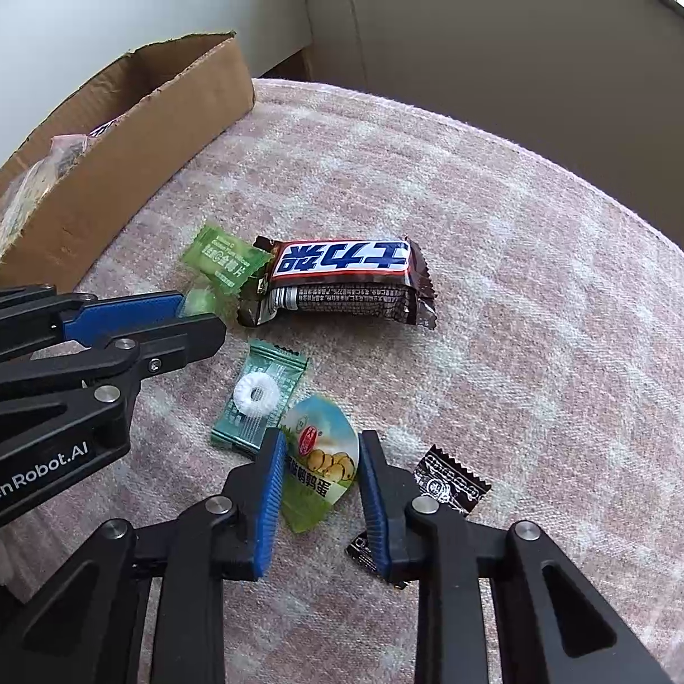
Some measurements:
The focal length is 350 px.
**Question:** Which one's further back, the green packet seen at (321, 440) or the mint packet seen at (224, 258)?
**Answer:** mint packet

**Question:** To pick up the mint packet seen at (224, 258), how wide is it across, in centimetres? A rough figure will do.
**Answer:** 2

**Question:** If you stretched a string from the green packet seen at (321, 440) straight to the mint packet seen at (224, 258), how long would it be, in centimetres? A rough figure will do.
**Answer:** 9

